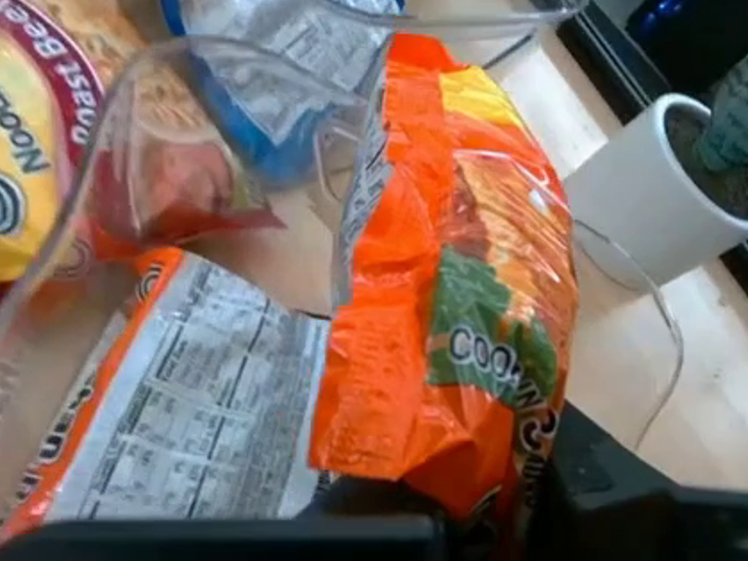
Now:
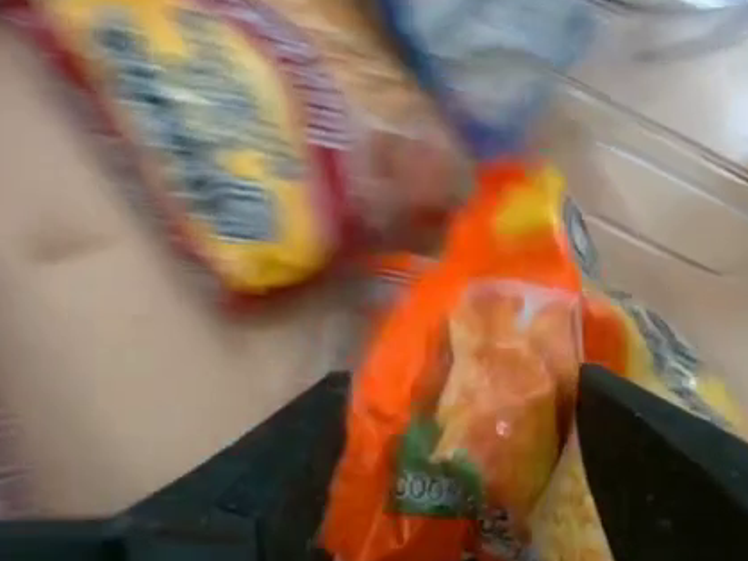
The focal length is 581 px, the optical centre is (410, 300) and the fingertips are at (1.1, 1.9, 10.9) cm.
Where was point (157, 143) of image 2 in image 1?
out of view
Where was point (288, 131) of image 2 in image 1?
[39, 123]
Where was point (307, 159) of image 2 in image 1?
[58, 151]
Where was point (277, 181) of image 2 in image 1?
[20, 171]
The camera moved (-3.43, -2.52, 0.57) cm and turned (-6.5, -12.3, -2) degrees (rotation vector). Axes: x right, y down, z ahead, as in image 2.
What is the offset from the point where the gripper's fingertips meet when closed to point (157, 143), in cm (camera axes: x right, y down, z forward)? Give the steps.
In image 1: out of view, so can't triangulate
Depth by eye: about 18.1 cm
Right of the camera = (x - centre x) * depth / focal length = (157 - 410) * 18.1 / 581 = -7.9 cm
Down from the camera = (y - centre y) * depth / focal length = (143 - 300) * 18.1 / 581 = -4.9 cm
Offset = (right, down, depth) - fingertips = (-7.9, -4.9, 18.1) - (1.1, 1.9, 10.9) = (-9.0, -6.8, 7.2) cm
Would the fingertips close on that exact spot? no
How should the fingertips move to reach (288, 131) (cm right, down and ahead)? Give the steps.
In image 1: (39, 123)
Lens distortion: small
Without the rotation = (39, 123) rotated by (6.5, 12.3, 2) degrees = (192, 61)
Shift in x = 192 - 288 = -96 px
Pixels from centre = 192 - 410 = -218 px
Depth = (focal length * move right - pixels from centre * move ahead) / shift = (581 * (-3.43) - (-218) * 0.57) / (-96) = (-1992.83 - (-124.26)) / (-96) = -1868.57 / (-96) = 19.5 cm
Right of the camera = (x - centre x) * depth / focal length = (288 - 410) * 19.5 / 581 = -4.1 cm
Down from the camera = (y - centre y) * depth / focal length = (131 - 300) * 19.5 / 581 = -5.7 cm
Offset = (right, down, depth) - fingertips = (-4.1, -5.7, 19.5) - (1.1, 1.9, 10.9) = (-5.2, -7.6, 8.6) cm
Would the fingertips close on that exact spot? no
